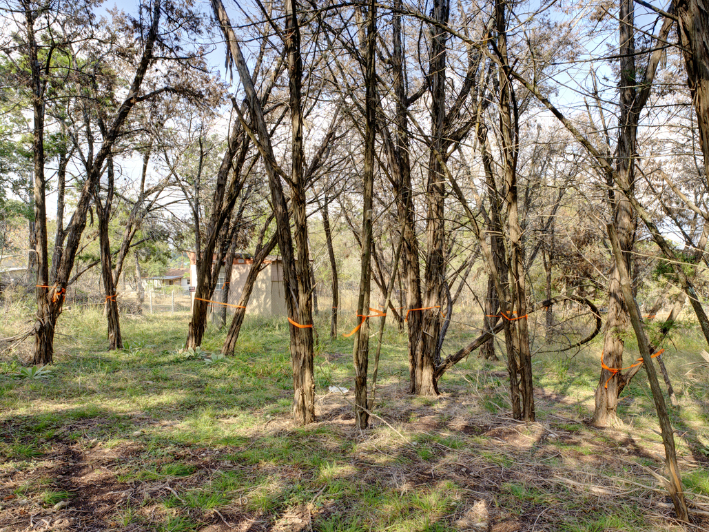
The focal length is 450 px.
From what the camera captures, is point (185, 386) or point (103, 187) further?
point (103, 187)

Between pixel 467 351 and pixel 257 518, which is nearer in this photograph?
pixel 257 518

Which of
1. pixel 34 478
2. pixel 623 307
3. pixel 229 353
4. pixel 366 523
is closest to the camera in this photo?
pixel 366 523

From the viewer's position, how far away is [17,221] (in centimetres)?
2133

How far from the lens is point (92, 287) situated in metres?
18.8

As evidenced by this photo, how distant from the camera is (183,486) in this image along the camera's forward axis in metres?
2.93

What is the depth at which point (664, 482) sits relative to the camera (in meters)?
2.88

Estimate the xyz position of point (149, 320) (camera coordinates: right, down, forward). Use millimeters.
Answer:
(-6378, 1736, 14294)

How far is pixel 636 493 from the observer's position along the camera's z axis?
287 cm

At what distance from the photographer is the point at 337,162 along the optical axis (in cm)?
739

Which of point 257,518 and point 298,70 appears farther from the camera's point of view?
point 298,70

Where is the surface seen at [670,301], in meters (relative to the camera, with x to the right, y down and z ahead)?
(3.32, 0.38, 4.58)

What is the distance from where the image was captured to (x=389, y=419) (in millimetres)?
4459

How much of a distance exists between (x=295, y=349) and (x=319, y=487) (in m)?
1.49

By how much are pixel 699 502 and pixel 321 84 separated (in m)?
5.04

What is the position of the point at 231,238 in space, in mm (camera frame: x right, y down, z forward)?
(-2625, -589, 9825)

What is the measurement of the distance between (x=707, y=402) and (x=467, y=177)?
5042 millimetres

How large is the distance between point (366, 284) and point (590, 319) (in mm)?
4209

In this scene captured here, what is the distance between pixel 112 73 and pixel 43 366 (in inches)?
182

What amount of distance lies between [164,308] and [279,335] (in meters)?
13.1

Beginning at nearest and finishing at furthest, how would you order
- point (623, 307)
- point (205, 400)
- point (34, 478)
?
point (34, 478) < point (623, 307) < point (205, 400)

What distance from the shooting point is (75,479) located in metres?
3.04

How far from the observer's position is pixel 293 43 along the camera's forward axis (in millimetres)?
3852
